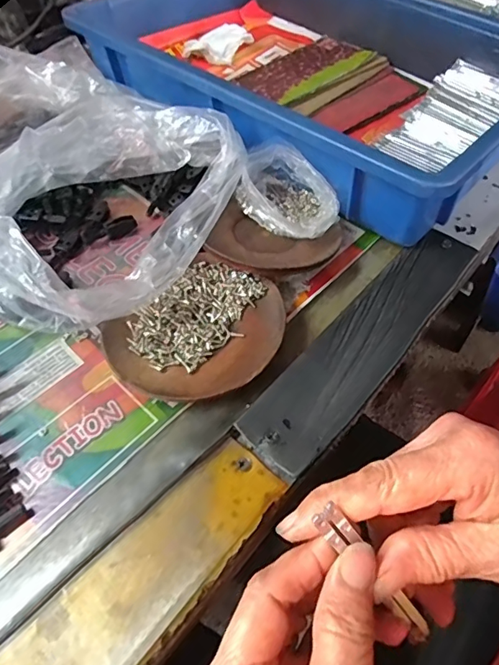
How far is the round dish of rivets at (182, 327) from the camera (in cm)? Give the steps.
Opposite edges: (127, 384), (272, 282)
Real size ~ 11.6 cm
Apparent size = sqrt((272 - 127)**2 + (384 - 282)**2) = 177 px
Focal length ~ 480 px
Distance = focal length * real size / apparent size = 480 * 11.6 / 177 = 31.5 cm
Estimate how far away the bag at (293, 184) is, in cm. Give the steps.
Opposite edges: (247, 154), (325, 232)
Real size ~ 8.7 cm
Apparent size = sqrt((325 - 247)**2 + (232 - 154)**2) = 110 px
Distance = focal length * real size / apparent size = 480 * 8.7 / 110 = 38.0 cm
